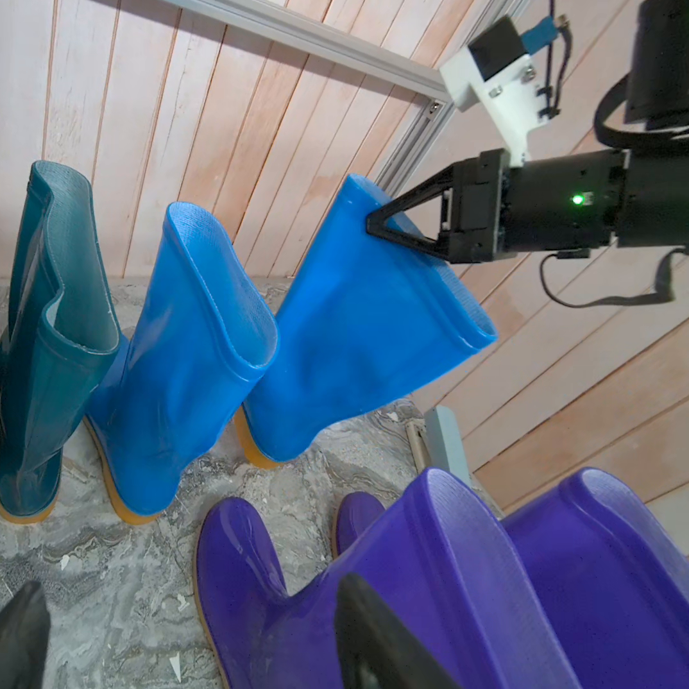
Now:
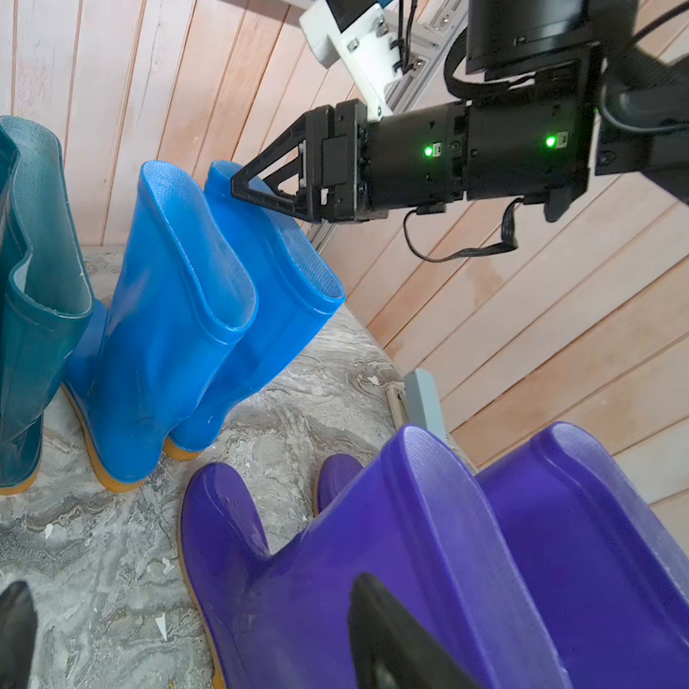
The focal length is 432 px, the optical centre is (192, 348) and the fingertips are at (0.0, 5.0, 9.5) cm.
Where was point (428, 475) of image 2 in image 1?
[453, 520]
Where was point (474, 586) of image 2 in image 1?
[503, 639]
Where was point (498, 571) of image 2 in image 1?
[528, 623]
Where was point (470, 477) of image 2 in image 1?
[496, 522]
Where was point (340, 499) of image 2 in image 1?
[362, 541]
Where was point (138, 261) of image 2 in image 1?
[162, 297]
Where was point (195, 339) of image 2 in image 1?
[217, 374]
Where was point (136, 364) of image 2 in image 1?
[157, 397]
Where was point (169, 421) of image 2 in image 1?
[188, 455]
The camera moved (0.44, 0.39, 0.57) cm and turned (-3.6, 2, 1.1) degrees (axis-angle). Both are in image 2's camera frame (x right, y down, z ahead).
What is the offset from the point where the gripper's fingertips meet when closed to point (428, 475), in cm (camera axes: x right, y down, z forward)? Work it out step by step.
Same point in image 1: (453, 520)
Lens distortion: small
Corrected for the turn = (453, 520) rotated by (3.6, -2, -1.1) degrees = (430, 482)
Parallax in y = 482 - 475 = 7 px, too small to triangulate
Depth by eye ≈ 23.0 cm
Right of the camera ≈ 12.6 cm
Down from the camera ≈ 6.3 cm
From the fingertips = (right, down, depth) - fingertips = (12.6, 6.3, 23.0) - (0.0, 5.0, 9.5) = (12.6, 1.3, 13.5) cm
Between the fingers? no
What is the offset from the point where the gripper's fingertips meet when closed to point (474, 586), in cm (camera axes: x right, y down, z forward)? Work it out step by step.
Same point in image 1: (503, 639)
Lens distortion: small
Corrected for the turn = (503, 639) rotated by (3.6, -2, -1.1) degrees = (474, 589)
Parallax in y = 589 - 586 = 3 px, too small to triangulate
Depth by eye ≈ 19.6 cm
Right of the camera ≈ 12.8 cm
Down from the camera ≈ 10.1 cm
From the fingertips = (right, down, depth) - fingertips = (12.8, 10.1, 19.6) - (0.0, 5.0, 9.5) = (12.8, 5.1, 10.1) cm
Between the fingers? no
